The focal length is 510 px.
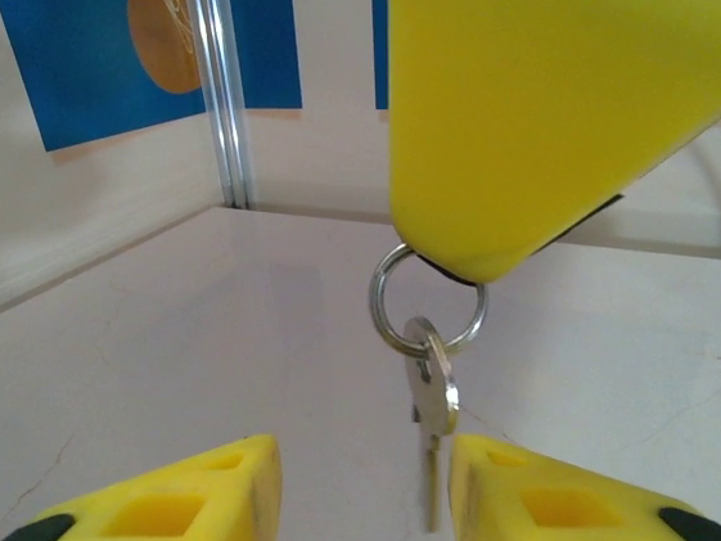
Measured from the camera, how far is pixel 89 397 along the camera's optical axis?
0.35 metres

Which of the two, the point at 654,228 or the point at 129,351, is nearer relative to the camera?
the point at 129,351

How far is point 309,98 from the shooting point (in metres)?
0.68

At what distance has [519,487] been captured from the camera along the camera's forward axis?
7.1 cm

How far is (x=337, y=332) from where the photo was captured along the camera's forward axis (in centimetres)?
41.3

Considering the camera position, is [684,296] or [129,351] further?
[684,296]

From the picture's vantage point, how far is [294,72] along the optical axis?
67.7cm

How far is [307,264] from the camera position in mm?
535

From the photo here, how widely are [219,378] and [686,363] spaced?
329 mm

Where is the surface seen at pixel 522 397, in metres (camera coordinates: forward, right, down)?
(0.327, 0.105, 0.082)

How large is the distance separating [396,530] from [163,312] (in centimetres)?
30.3

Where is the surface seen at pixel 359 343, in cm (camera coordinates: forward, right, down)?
(39.5, -0.1, 5.7)

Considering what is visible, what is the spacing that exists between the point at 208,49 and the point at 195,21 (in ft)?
0.12

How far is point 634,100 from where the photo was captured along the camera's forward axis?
0.04 meters

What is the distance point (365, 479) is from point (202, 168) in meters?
0.57

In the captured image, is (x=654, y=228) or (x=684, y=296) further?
(x=654, y=228)

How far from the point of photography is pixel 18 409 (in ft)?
1.13
